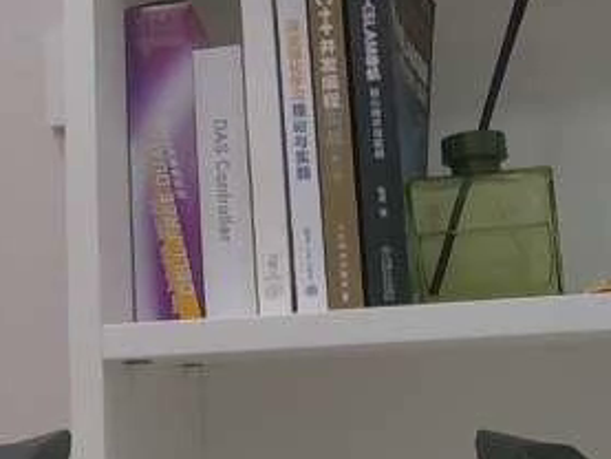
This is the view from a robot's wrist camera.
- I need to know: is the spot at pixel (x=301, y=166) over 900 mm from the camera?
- no
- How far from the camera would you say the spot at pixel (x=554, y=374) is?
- I'd estimate 650 mm.
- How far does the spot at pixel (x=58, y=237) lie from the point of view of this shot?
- 712 mm from the camera.
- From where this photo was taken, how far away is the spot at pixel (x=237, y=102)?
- The camera is 520 mm from the spot at pixel (x=237, y=102).
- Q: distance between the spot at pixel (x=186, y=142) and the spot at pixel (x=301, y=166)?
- Around 73 mm.
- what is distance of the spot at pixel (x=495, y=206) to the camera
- Around 551 mm.
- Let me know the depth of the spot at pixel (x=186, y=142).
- The depth is 520 mm.
